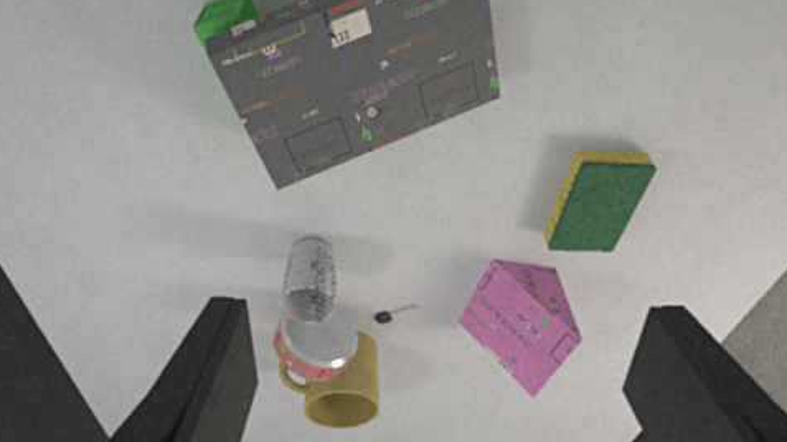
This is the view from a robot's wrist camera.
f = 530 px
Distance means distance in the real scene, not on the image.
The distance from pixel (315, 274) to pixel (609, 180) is 26.6 cm.
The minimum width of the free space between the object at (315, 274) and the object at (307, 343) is 4.3 cm.
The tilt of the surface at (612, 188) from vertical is 90°.
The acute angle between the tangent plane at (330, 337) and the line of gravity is 0°.
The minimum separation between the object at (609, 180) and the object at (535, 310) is 4.3 cm.
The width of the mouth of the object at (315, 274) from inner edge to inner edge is 4.7 cm.
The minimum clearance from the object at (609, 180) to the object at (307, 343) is 21.7 cm.
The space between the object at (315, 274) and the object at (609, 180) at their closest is 20.5 cm.
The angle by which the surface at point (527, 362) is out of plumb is 38°.
